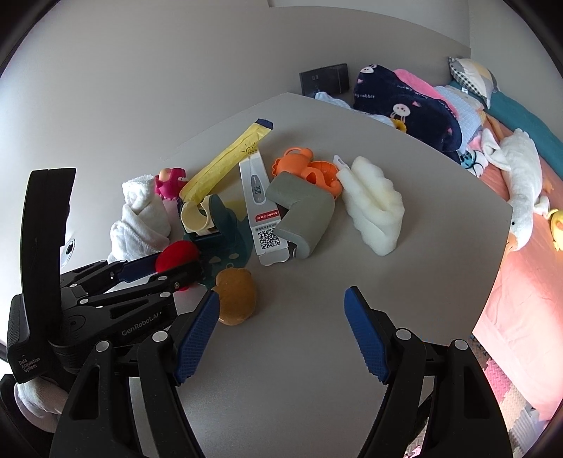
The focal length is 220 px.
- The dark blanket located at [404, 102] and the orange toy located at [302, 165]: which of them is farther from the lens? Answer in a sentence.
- The dark blanket is deeper.
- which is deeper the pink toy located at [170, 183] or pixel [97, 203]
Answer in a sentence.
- Pixel [97, 203] sits farther back.
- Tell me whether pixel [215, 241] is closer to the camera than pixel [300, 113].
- yes
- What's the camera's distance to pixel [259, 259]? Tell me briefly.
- Around 19.2 centimeters.
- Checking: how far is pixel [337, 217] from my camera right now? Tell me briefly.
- 20.2 centimeters.
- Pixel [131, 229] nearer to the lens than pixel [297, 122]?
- yes
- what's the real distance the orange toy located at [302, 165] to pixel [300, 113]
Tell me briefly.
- Approximately 19.2 centimeters.
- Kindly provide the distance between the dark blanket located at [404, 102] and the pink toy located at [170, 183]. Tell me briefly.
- Around 50.5 centimeters.
